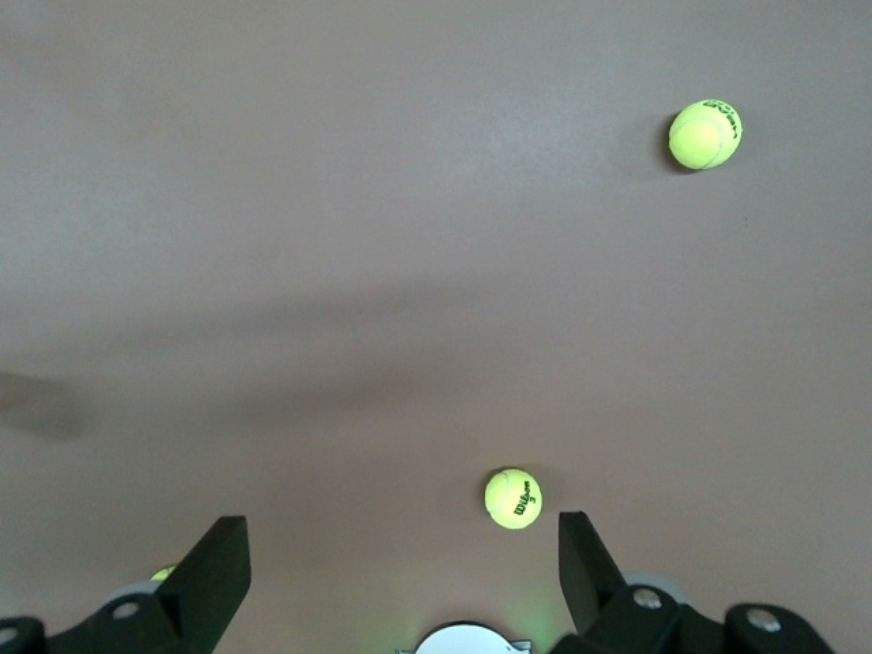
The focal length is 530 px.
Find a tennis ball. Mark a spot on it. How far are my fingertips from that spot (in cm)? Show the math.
Where the fingertips would meet: at (404, 521), depth: about 16.4 cm
Tennis ball: at (706, 130), depth: about 50.2 cm
Ahead = object depth - fingertip depth = 50.2 - 16.4 = 33.8 cm
Right of the fingertips: about 26.7 cm
Down from the fingertips: about -25.1 cm
Total distance = sqrt(ahead^2 + right^2 + down^2) = sqrt(33.8^2 + 26.7^2 + (-25.1)^2) = 49.9 cm
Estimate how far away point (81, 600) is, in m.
0.718
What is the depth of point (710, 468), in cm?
64.4
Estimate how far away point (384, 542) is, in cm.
68.3
